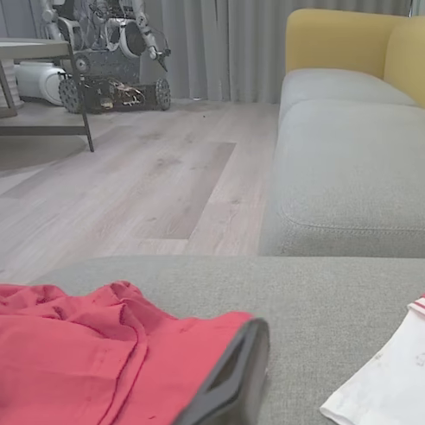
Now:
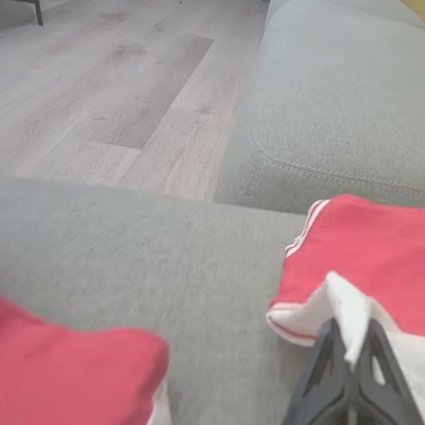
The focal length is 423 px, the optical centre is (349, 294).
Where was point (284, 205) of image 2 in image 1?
[311, 254]
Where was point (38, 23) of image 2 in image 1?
[90, 150]
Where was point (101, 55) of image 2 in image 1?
[145, 169]
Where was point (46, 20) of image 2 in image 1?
[96, 147]
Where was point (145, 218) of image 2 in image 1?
[222, 267]
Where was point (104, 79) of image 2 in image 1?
[150, 188]
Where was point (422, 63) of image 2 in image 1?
[411, 135]
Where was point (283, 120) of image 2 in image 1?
[304, 195]
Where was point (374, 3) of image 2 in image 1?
[368, 92]
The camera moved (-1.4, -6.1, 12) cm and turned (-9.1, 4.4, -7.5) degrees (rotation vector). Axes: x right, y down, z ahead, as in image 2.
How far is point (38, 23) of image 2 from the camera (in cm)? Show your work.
Match in image 1: (90, 150)
Lens distortion: too large to triangulate
Depth ≈ 160.9 cm
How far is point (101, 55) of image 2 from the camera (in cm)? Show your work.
Match in image 1: (145, 169)
Lens distortion: too large to triangulate
Depth ≈ 149.8 cm
